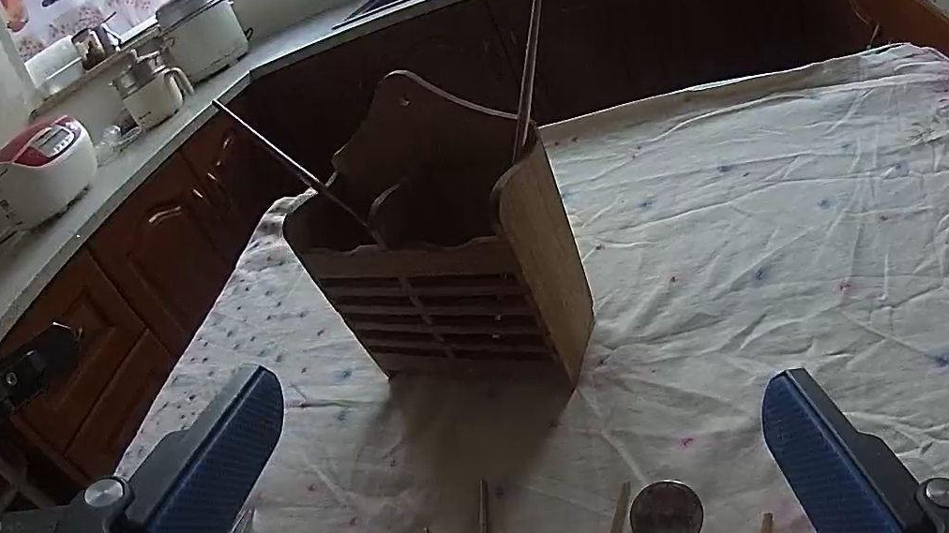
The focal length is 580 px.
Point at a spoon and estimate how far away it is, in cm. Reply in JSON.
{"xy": [665, 510], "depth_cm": 23.2}
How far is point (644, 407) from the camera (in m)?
0.299
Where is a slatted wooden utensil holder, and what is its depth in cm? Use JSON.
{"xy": [467, 273], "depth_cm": 28.9}
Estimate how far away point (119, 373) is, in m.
0.934
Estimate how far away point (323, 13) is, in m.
1.860
